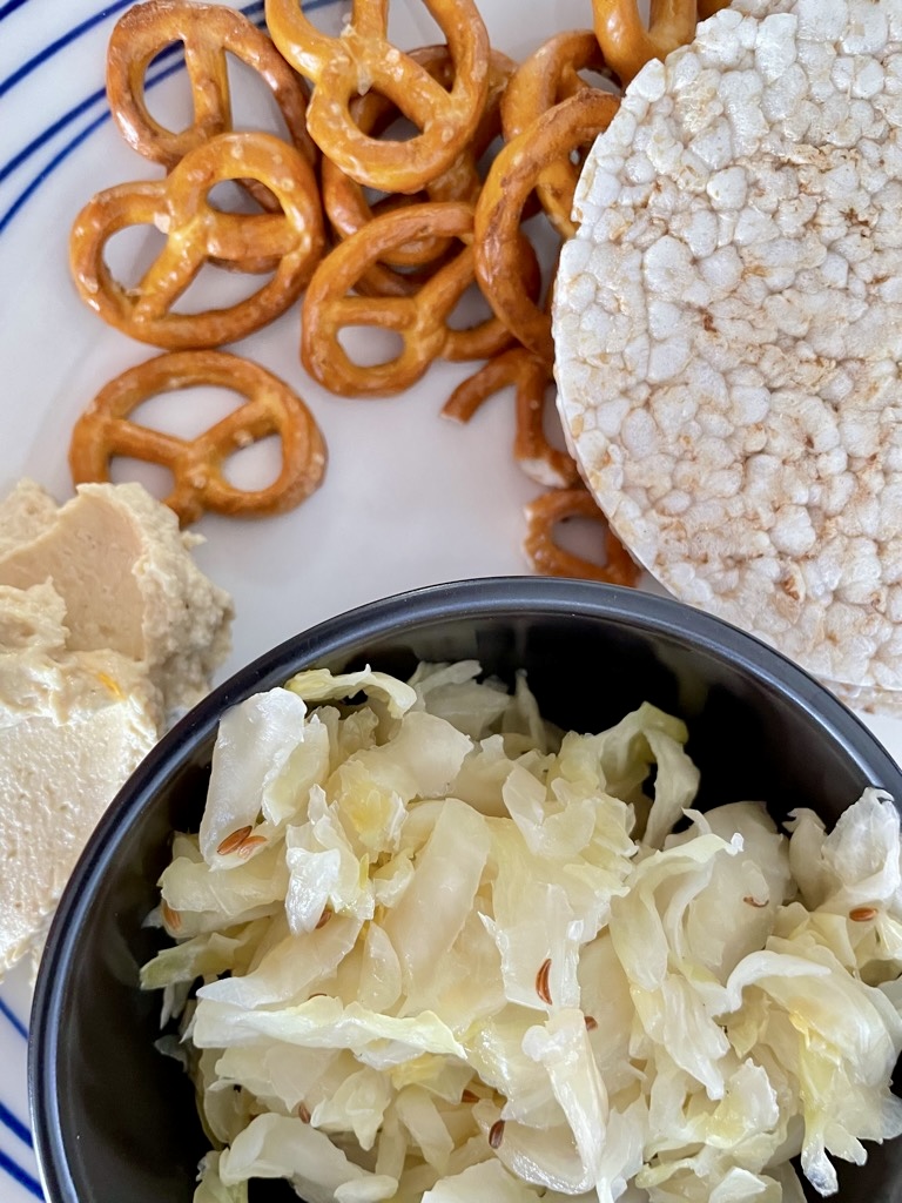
Estimate the distance from the camera to the mini pretzel at [513, 199]. Report lengths in inches.
=> 11.3 inches
